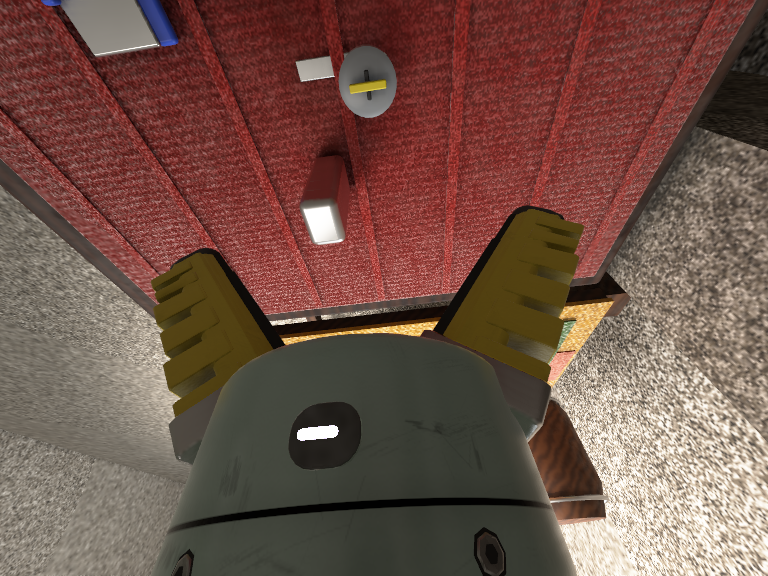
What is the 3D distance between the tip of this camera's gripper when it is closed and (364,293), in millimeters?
646

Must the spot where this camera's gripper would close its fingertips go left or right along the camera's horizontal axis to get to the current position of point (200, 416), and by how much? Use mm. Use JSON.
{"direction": "left", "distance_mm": 30}

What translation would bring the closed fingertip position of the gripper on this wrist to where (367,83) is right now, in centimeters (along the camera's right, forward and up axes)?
(-1.4, 24.4, 25.8)

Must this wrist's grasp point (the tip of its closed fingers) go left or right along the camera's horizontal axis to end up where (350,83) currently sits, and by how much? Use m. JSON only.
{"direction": "left", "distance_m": 0.038}

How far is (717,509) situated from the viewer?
103.2cm

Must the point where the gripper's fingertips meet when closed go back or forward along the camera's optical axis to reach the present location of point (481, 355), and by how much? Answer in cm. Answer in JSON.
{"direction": "back", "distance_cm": 5.9}

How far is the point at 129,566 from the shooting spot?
444.0 cm

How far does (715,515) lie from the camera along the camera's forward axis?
1042 mm

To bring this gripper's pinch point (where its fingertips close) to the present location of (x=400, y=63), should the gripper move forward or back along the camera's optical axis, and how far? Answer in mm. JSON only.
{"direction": "forward", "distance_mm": 294}

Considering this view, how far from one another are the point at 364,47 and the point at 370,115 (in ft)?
0.247

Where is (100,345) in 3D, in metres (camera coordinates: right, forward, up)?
(-2.266, 2.178, -0.460)

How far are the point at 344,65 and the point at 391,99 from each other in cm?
7.4

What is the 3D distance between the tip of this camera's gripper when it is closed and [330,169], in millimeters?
383

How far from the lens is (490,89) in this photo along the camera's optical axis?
0.441 metres

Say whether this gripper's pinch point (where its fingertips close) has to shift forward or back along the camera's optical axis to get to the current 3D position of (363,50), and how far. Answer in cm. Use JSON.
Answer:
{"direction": "forward", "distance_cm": 23.2}

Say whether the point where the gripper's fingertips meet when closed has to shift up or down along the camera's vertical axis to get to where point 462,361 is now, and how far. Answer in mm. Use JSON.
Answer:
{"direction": "down", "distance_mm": 26}

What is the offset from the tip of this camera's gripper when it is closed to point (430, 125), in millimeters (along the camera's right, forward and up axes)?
(88, 356, 269)

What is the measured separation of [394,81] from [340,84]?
0.074m

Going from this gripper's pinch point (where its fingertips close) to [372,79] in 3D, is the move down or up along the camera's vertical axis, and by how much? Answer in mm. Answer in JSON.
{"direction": "up", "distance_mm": 269}

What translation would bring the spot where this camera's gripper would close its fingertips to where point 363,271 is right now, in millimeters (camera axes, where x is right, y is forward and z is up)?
(-45, 586, 29)
